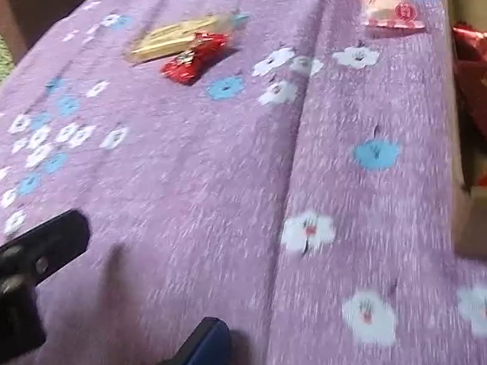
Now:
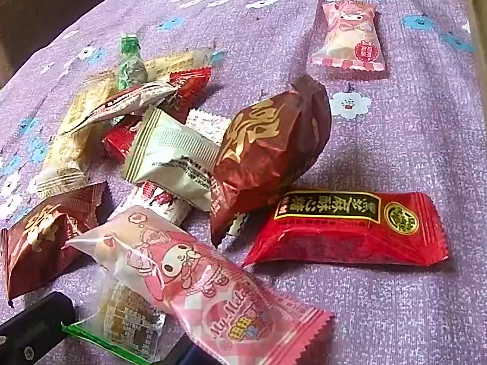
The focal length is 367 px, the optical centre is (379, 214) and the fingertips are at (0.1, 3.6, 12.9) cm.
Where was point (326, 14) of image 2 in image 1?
out of view
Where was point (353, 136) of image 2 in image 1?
[361, 82]
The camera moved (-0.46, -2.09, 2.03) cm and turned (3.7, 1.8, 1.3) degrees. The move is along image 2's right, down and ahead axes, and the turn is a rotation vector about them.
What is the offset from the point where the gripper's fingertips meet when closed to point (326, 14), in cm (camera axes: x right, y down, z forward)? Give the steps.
Match in image 1: out of view, so can't triangulate
Depth by eye ≈ 23.1 cm
Right of the camera ≈ -3.8 cm
Down from the camera ≈ -14.2 cm
From the fingertips = (right, down, depth) - fingertips = (-3.8, -14.2, 23.1) - (0.1, 3.6, 12.9) = (-3.9, -17.8, 10.2) cm
Between the fingers? no
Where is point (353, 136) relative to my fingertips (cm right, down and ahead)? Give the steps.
Match in image 1: (361, 82)
Lens distortion: too large to triangulate
Depth by eye ≈ 16.8 cm
Right of the camera = (x - centre x) × depth / focal length = (353 - 379) × 16.8 / 367 = -1.2 cm
Down from the camera = (y - centre y) × depth / focal length = (136 - 214) × 16.8 / 367 = -3.6 cm
From the fingertips = (right, down, depth) - fingertips = (-1.2, -3.6, 16.8) - (0.1, 3.6, 12.9) = (-1.3, -7.2, 3.9) cm
Between the fingers? no
